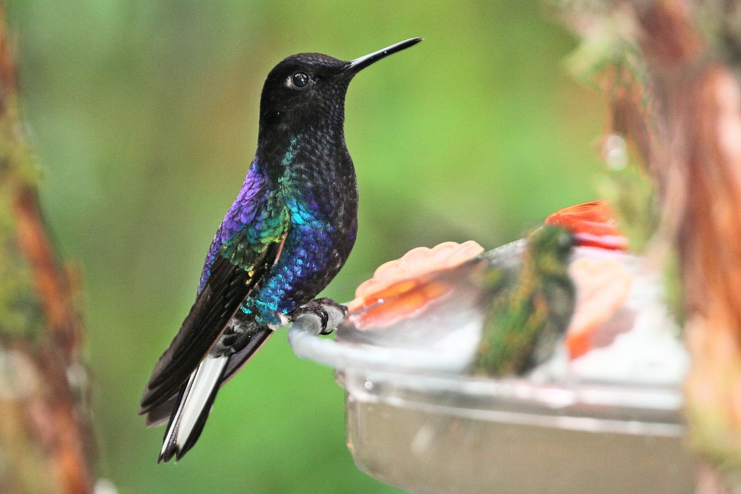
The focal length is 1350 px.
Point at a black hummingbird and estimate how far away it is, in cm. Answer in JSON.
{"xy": [267, 242], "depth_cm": 29.3}
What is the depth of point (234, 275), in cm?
29.0
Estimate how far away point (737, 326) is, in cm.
15.8
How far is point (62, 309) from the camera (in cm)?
31.2
